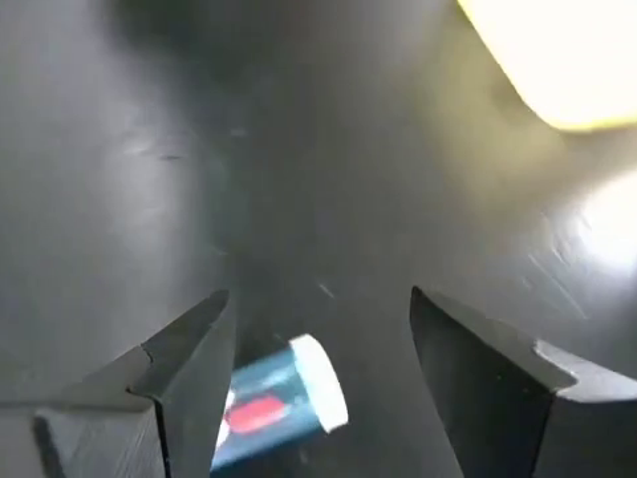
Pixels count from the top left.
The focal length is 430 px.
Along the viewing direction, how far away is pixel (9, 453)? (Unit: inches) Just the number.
1.4
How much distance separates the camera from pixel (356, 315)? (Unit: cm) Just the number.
14.5
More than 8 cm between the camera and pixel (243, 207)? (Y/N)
Y
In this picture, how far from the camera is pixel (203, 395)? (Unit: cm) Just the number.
7.5
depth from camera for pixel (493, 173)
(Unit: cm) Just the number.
17.6
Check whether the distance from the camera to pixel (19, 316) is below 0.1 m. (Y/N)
N
